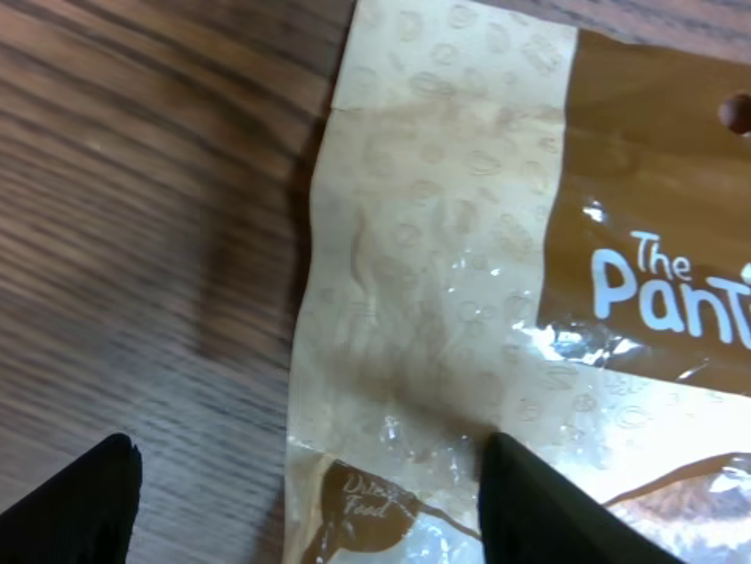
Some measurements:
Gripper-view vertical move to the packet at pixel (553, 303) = Up.
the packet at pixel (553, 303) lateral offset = 44 mm right.
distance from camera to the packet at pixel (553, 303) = 88 mm.
